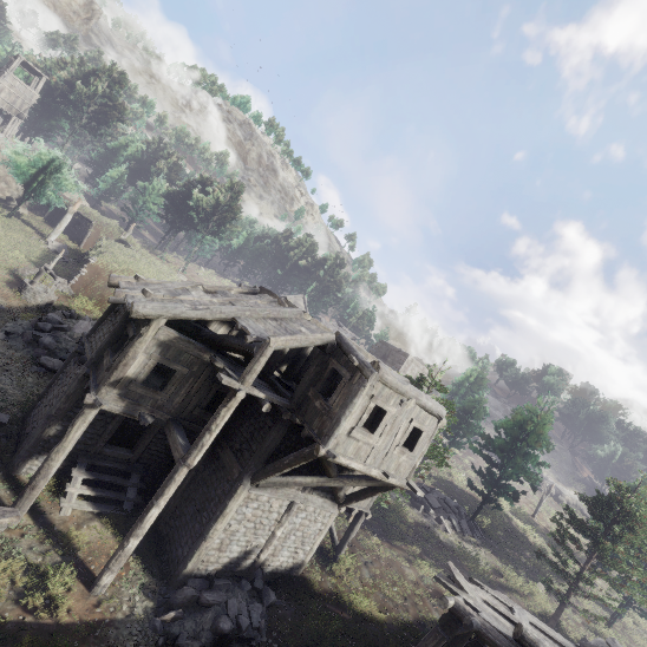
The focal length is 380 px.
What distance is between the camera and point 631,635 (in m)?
26.0

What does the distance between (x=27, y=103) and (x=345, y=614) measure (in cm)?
6070

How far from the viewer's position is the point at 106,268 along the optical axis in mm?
27754

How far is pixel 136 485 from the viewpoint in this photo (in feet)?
49.8

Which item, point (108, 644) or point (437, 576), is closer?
point (108, 644)

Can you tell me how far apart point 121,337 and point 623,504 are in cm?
2558

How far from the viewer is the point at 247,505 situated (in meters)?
13.0

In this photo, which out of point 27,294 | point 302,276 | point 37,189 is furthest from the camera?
point 302,276

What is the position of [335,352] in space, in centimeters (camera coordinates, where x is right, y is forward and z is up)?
(44, 1294, -102)

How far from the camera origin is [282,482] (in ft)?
42.0

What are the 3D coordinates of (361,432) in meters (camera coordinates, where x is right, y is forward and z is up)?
(1.23, 11.79, -3.47)

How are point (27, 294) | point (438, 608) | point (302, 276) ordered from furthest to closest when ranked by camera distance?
point (302, 276)
point (27, 294)
point (438, 608)

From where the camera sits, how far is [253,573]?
13.9m

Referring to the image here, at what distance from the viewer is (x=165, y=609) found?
37.8 feet

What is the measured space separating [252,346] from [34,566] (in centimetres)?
877

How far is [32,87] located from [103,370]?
54.5 metres

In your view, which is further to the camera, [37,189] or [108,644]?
[37,189]

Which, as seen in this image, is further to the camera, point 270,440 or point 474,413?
point 474,413

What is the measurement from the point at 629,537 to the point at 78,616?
2412 centimetres

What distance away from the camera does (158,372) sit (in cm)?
1761

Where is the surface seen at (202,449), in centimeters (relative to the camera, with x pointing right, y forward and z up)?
(-369, 1153, -387)

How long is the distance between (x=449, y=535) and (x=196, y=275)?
44.4 meters

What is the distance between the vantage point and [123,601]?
1132cm
